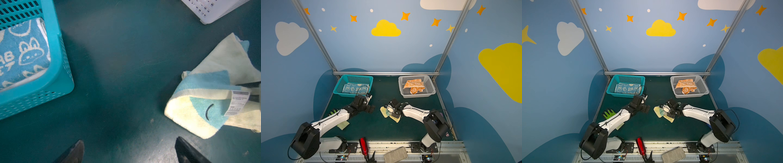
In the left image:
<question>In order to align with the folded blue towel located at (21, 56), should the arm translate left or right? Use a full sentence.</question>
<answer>For alignment with the folded blue towel located at (21, 56), the direction of travel is left.</answer>
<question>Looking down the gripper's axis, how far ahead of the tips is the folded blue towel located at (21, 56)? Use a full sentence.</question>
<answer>Projected onto the approach axis, the distance from the fingertips to the folded blue towel located at (21, 56) comes to 12.3 centimeters.</answer>
